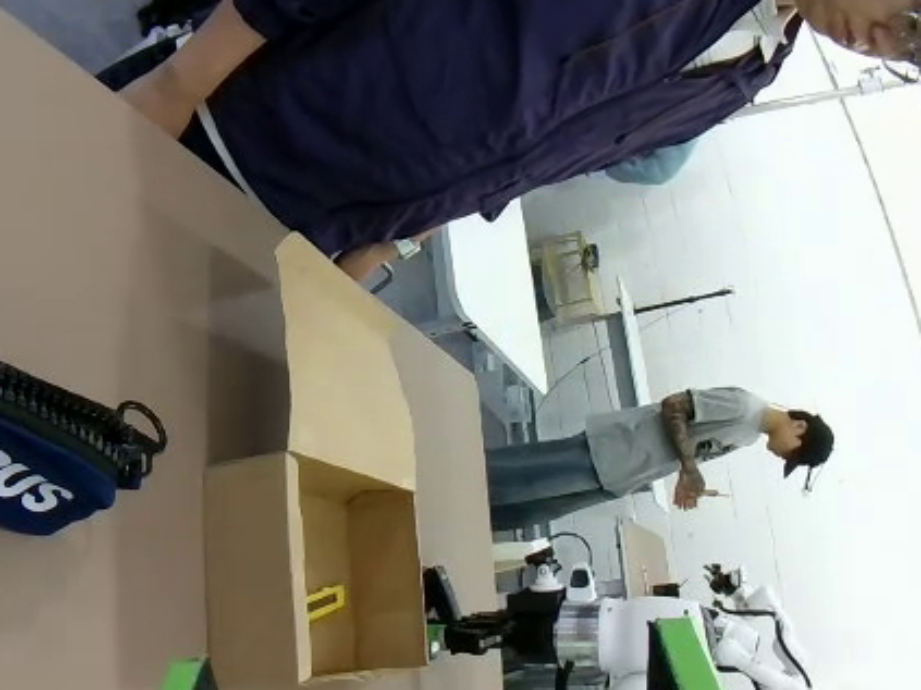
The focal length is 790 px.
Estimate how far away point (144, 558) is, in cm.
55.5
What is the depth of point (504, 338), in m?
1.516
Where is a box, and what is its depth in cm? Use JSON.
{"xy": [286, 545], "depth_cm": 59.1}
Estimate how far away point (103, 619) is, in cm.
50.3
